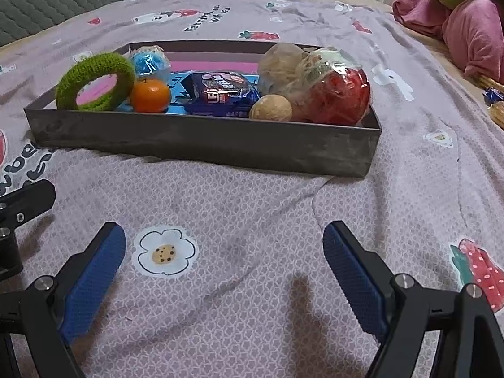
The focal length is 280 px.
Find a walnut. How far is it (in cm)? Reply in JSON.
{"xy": [271, 107], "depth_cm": 19.5}
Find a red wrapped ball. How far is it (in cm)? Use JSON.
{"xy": [337, 94], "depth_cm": 17.1}
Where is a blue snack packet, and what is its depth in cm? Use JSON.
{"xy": [221, 93], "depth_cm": 21.9}
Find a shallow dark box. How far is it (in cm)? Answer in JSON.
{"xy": [202, 141], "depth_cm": 18.8}
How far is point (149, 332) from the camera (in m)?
0.10
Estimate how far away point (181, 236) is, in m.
0.15
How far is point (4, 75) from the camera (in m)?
0.38
